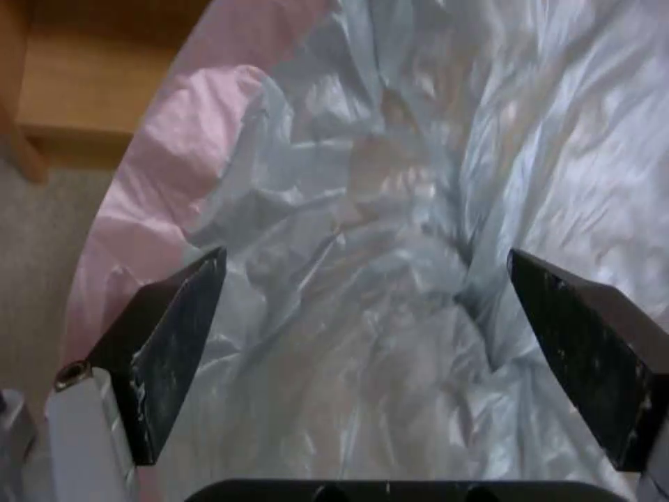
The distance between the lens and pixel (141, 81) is 34.9cm.
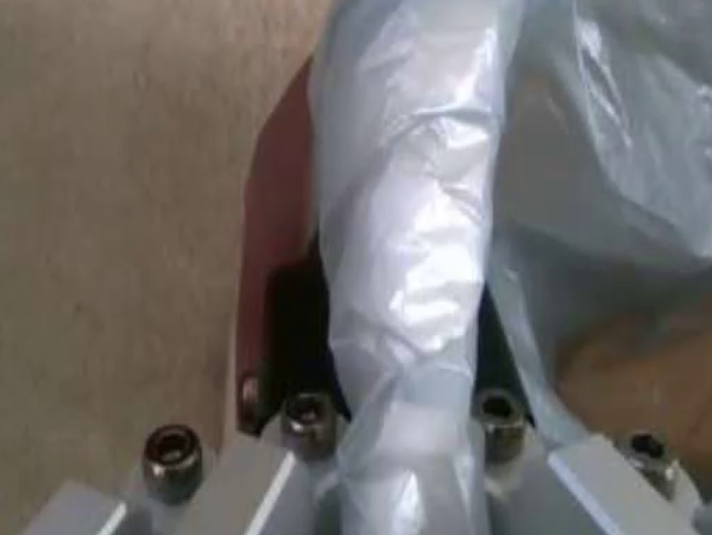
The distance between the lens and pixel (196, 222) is 34.2cm.
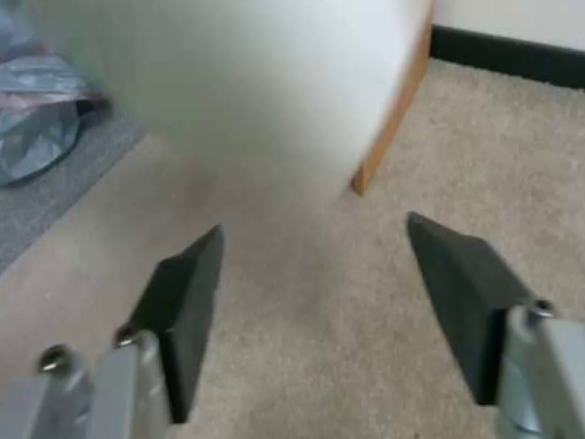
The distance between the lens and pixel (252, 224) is 54.3cm.
